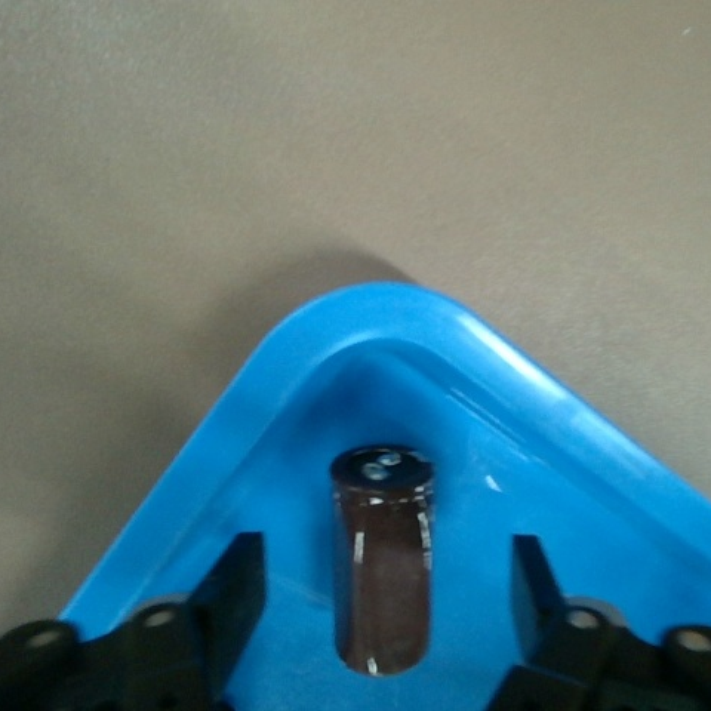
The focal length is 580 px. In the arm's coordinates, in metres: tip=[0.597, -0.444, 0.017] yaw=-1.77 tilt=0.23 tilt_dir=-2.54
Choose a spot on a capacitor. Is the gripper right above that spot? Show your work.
Capacitor: at (382, 562)
Spot straight below the gripper: (386, 578)
Error right in the image ≈ -0.001 m
Error up in the image ≈ 0.011 m
Image right, in the arm's axes = (cos(yaw), sin(yaw)) = (cos(-1.77), sin(-1.77)) = (-0.198, -0.980)
Image up, in the arm's axes = (-sin(yaw), cos(yaw)) = (0.980, -0.198)
Move = error right × image right + error up × image up = -0.001 × (-0.198, -0.980) + 0.011 × (0.980, -0.198) = (0.011, -0.001) m
New position = tip + move = (0.597, -0.444) + (0.011, -0.001) = (0.608, -0.445) m
Distance to move = √(0.011² + (-0.001)²) = 0.011 m
Lined up (within 0.02 m)? 0.011 < 0.02, so yes
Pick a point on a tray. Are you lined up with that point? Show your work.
Tray: at (566, 408)
Spot straight below the gripper: (386, 578)
Error right in the image ≈ 0.046 m
Error up in the image ≈ 0.053 m
Image right, in the arm's axes = (cos(yaw), sin(yaw)) = (cos(-1.77), sin(-1.77)) = (-0.198, -0.980)
Image up, in the arm's axes = (-sin(yaw), cos(yaw)) = (0.980, -0.198)
Move = error right × image right + error up × image up = 0.046 × (-0.198, -0.980) + 0.053 × (0.980, -0.198) = (0.043, -0.056) m
New position = tip + move = (0.597, -0.444) + (0.043, -0.056) = (0.640, -0.500) m
Distance to move = √(0.043² + (-0.056)²) = 0.071 m
Lined up (within 0.02 m)? 0.071 ≥ 0.02, so no
